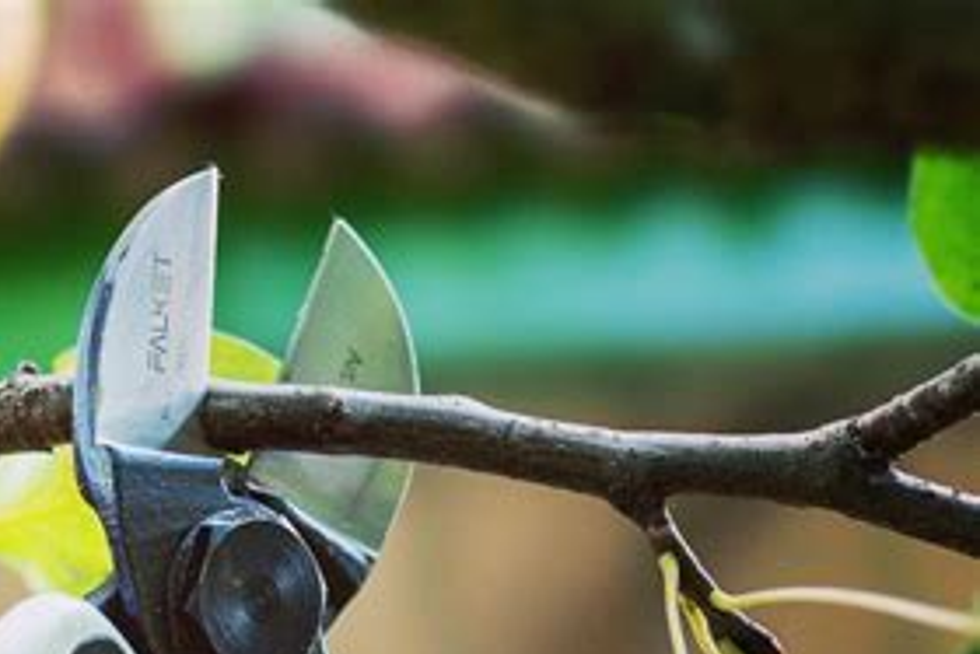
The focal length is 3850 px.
1. How far back from the lens is the black pivot bolt near (253, 596)? Roughly is fine. Answer in a sentence.
The z-distance from the camera to the black pivot bolt near (253, 596) is 53 cm.
2. What depth does the camera see the curved cutting blade near (148, 333) at? Roughly is fine. Answer in a sentence.
The z-distance from the camera to the curved cutting blade near (148, 333) is 53 cm.
3. Tell me the distance between the camera and the point at (215, 400). Roughly is fine. Answer in a sentence.
Judging by eye, the point at (215, 400) is 54 cm from the camera.
4. Depth estimate for the point at (449, 435), please. Roughly is fine. Answer in a sentence.
Judging by eye, the point at (449, 435) is 53 cm from the camera.
